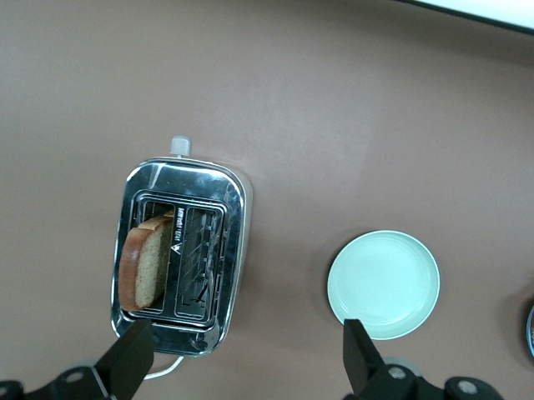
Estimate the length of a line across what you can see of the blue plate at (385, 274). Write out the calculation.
Actual span ≈ 19.6 cm
Edges: (335, 258), (432, 308)
Apparent span = √((432 − 335)² + (308 − 258)²) = 109 px
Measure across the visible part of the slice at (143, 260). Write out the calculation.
Actual span ≈ 10.5 cm
Edges: (137, 310), (149, 219)
Apparent span = √((149 − 137)² + (310 − 219)²) = 92 px
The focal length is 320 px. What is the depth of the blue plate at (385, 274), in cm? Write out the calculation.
Depth = focal length × actual span / apparent span = 320 × 19.6 / 109 = 57.5 cm
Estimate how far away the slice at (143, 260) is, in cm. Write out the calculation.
Depth = focal length × actual span / apparent span = 320 × 10.5 / 92 = 36.5 cm
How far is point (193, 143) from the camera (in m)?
0.56
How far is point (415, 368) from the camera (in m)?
0.60
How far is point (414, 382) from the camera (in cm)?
9.9
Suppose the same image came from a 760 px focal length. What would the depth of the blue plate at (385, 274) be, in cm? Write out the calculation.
Depth = focal length × actual span / apparent span = 760 × 19.6 / 109 = 136.7 cm
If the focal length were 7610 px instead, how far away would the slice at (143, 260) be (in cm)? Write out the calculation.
Depth = focal length × actual span / apparent span = 7610 × 10.5 / 92 = 868.5 cm
